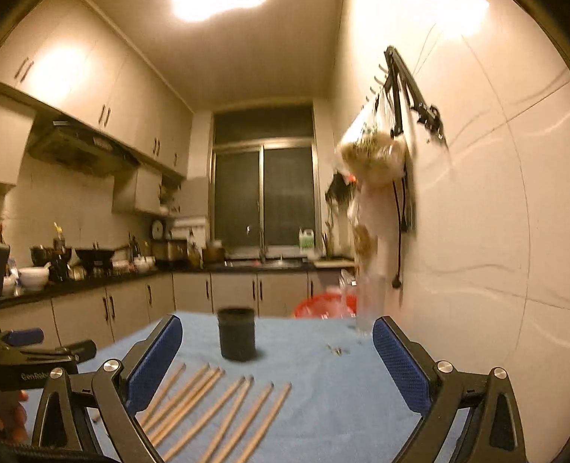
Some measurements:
Estimate the camera's range to the spot at pixel column 344, row 61. 1.30 m
Estimate the distance from the camera to the spot at pixel column 316, row 89. 2.15 m
Depth reading at the spot at pixel column 333, row 59? 1.64 m
When you look at this photo, can you tell me which of the two, the spot at pixel column 169, row 166 or the spot at pixel column 206, row 59, is positioned farther away from the camera that took it? the spot at pixel column 169, row 166
How far does the spot at pixel column 243, row 109 lie from the point of view of this shot? 2.38 m
I want to know how far the spot at pixel column 136, row 215 is from the camera. 1.91 m
